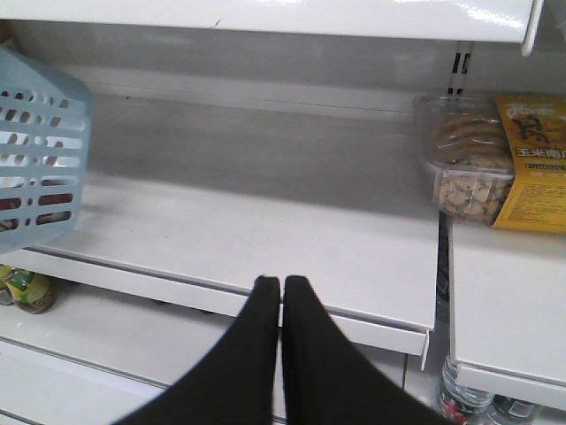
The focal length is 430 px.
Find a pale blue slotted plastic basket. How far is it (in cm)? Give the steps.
Position in the image: (46, 105)
Endpoints: (45, 66), (45, 240)
Size in the image = 240 - 66 = 174 px
Actual size ≈ 18.0 cm
Depth = focal length × actual size / size in the image = 430 × 18.0 / 174 = 44.5 cm
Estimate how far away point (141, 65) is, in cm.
73.4
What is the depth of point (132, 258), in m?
0.478
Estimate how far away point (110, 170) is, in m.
0.612
